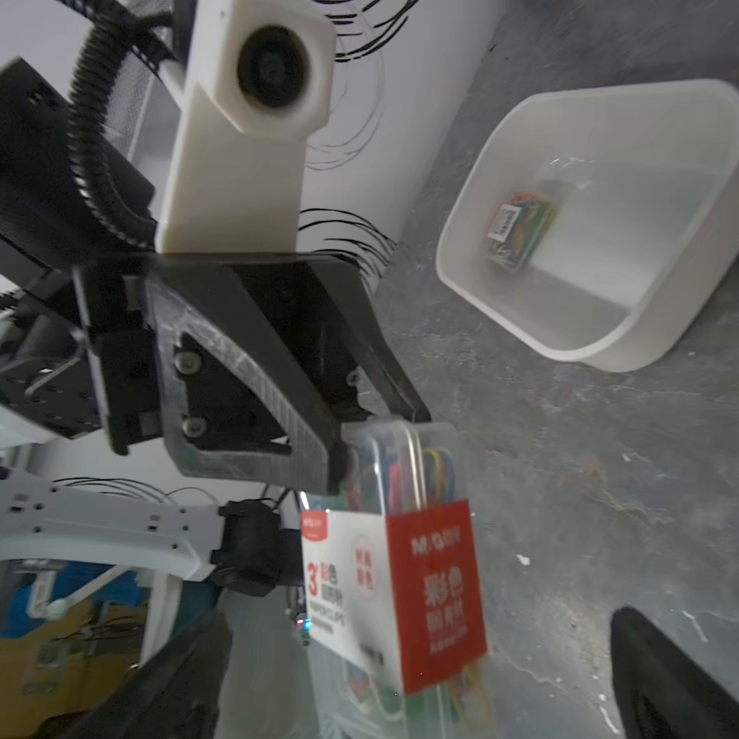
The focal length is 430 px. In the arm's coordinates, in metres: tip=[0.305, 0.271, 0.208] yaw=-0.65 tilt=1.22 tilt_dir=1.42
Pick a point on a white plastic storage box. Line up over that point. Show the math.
White plastic storage box: at (637, 157)
Where the gripper would land: (422, 622)
Offset right in the image ≈ 0.017 m
Offset up in the image ≈ 0.296 m
Image right, in the arm's axes = (cos(yaw), sin(yaw)) = (cos(-0.65), sin(-0.65)) = (0.796, -0.605)
Image up, in the arm's axes = (-sin(yaw), cos(yaw)) = (0.605, 0.796)
Move = offset right * image right + offset up * image up = 0.017 * (0.796, -0.605) + 0.296 * (0.605, 0.796) = (0.193, 0.225) m
New position = tip + move = (0.305, 0.271) + (0.193, 0.225) = (0.498, 0.496) m
Length of the move = sqrt(0.193^2 + 0.225^2) = 0.296 m
Lined up before the move (within 0.02 m)? 0.296 >= 0.02, so no
